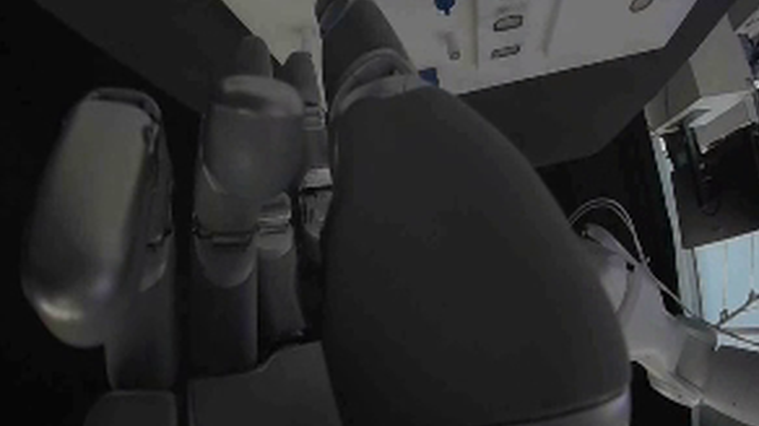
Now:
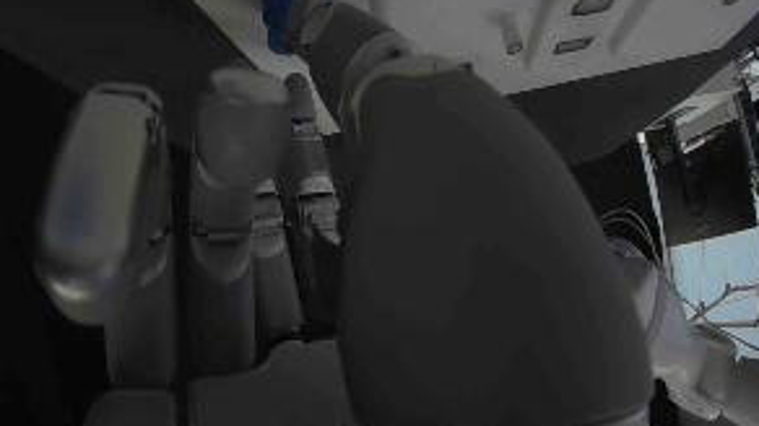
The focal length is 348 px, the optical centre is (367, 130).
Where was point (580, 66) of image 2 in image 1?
[520, 67]
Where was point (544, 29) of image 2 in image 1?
[479, 42]
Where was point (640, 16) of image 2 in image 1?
[555, 27]
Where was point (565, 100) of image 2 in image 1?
[526, 95]
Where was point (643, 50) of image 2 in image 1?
[577, 52]
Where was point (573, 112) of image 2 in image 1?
[540, 107]
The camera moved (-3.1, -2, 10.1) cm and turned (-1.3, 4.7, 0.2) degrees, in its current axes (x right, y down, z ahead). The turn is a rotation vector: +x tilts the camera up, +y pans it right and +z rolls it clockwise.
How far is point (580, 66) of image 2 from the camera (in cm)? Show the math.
In image 1: (520, 67)
Lens distortion: too large to triangulate
Depth ≈ 23.0 cm
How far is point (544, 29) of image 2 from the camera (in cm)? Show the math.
In image 1: (479, 42)
Lens distortion: too large to triangulate
Depth ≈ 17.4 cm
